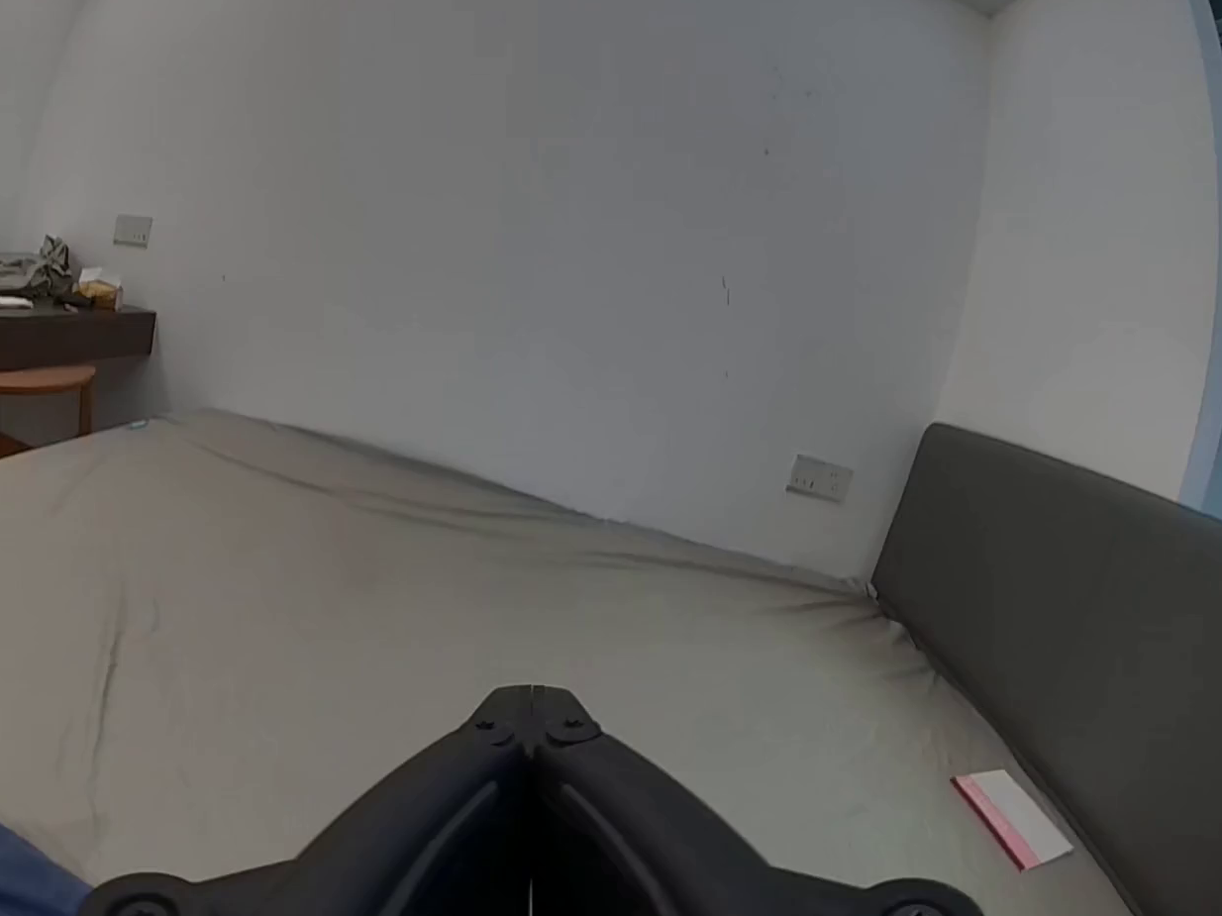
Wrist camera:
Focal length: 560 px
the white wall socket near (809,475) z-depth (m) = 1.381
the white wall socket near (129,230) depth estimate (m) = 1.421
